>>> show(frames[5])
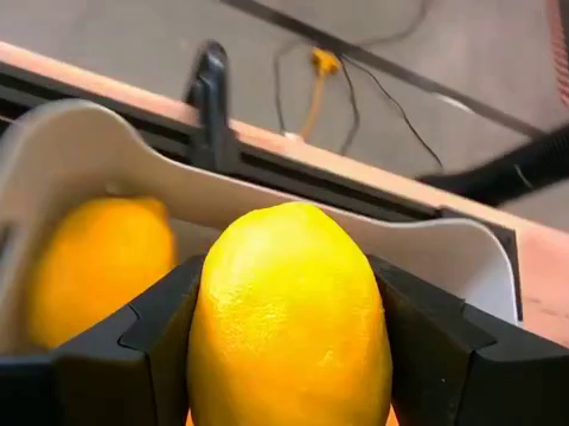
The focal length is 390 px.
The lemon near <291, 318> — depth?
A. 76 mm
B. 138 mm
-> A.
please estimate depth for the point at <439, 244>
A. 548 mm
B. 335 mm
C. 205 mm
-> C.
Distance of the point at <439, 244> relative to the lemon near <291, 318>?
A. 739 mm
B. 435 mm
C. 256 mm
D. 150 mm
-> D.
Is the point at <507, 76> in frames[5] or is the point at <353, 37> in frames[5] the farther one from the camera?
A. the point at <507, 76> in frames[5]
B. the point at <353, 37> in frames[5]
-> A.
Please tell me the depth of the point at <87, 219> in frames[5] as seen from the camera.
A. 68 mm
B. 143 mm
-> B.
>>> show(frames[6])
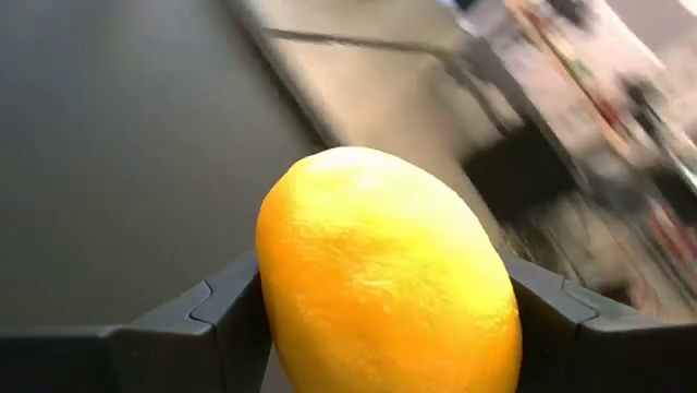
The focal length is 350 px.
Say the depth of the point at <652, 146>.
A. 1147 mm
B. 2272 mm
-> B.
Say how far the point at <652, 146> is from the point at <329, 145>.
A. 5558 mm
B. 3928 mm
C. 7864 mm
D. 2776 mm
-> D.
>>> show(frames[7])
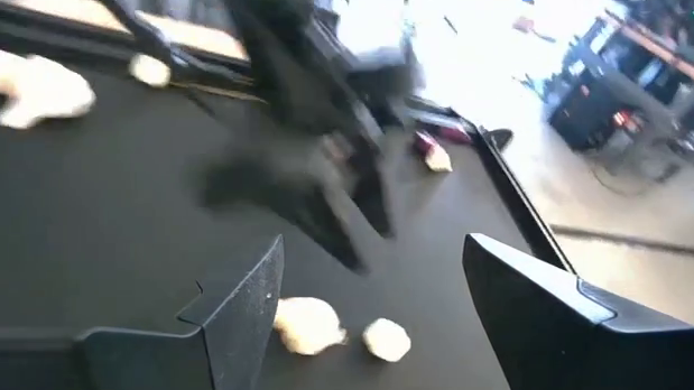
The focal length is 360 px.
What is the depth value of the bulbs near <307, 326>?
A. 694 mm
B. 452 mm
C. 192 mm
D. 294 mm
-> D.
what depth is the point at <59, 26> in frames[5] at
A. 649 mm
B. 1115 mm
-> B.
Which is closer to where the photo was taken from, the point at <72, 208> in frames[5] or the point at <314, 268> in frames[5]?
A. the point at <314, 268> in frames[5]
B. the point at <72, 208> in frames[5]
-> A.
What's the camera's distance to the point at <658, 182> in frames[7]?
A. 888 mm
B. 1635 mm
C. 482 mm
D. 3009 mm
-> D.
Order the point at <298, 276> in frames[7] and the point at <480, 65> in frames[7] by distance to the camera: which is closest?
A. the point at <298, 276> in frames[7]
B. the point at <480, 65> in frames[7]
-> A.
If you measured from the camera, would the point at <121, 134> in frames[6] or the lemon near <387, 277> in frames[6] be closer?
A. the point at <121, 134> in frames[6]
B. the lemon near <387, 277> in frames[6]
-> B.
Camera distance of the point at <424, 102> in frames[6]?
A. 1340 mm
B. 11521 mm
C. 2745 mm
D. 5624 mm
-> C.
